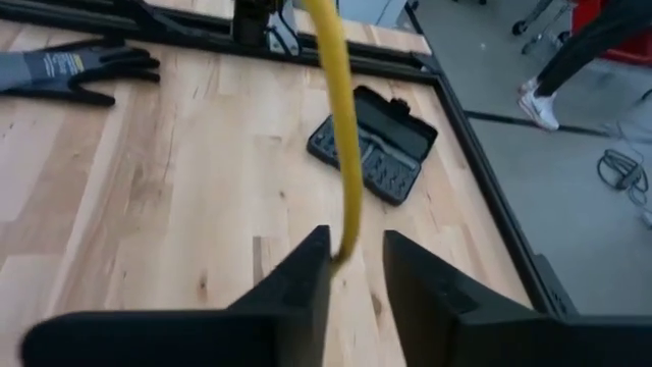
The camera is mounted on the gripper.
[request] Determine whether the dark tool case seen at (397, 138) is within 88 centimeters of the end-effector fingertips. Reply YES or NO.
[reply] YES
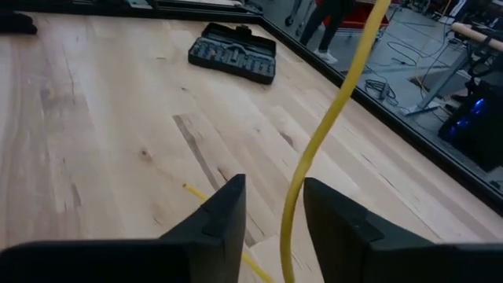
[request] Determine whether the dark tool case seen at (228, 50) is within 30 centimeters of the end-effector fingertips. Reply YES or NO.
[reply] NO
